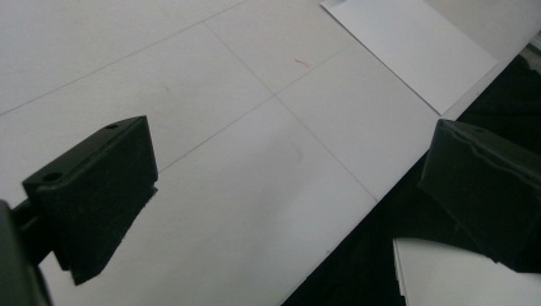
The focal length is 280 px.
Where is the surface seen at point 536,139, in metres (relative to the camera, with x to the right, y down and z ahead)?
(0.220, -0.011, 0.228)

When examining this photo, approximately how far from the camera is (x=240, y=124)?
0.641 feet

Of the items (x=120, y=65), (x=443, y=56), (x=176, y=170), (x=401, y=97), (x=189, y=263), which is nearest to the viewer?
(x=189, y=263)

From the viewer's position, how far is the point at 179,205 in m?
0.17

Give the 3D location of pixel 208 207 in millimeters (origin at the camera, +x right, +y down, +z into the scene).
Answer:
(-38, 33, 169)

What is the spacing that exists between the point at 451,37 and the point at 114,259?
33.2cm

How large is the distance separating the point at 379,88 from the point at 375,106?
0.74 inches

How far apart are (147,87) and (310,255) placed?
159 millimetres

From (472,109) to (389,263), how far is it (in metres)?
0.15

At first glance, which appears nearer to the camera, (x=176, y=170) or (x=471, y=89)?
(x=176, y=170)

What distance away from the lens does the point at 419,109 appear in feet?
0.74

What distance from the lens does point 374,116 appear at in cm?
21.5

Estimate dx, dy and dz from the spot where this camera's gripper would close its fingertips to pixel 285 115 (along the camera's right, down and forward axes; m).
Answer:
(0.006, -0.023, 0.096)

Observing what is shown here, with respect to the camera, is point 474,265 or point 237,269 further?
point 474,265

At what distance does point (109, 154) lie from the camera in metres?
0.07

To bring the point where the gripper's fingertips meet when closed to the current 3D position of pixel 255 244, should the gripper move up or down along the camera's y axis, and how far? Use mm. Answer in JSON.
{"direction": "down", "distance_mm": 59}

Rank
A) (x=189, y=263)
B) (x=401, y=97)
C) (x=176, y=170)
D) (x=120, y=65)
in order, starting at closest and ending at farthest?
1. (x=189, y=263)
2. (x=176, y=170)
3. (x=120, y=65)
4. (x=401, y=97)

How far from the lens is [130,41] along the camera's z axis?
0.21m

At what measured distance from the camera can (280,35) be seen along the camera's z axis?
236 millimetres

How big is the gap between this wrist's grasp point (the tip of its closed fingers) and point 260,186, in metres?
0.08

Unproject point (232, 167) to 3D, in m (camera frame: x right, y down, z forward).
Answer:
(-0.025, 0.009, 0.182)

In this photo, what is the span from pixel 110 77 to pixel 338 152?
171mm

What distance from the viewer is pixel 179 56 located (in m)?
0.21

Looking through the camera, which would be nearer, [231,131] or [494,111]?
[231,131]

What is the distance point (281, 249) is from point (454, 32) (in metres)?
0.27

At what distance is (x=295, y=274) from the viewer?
0.16 metres

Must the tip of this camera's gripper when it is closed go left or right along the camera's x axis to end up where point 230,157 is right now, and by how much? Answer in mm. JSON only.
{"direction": "left", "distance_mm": 31}
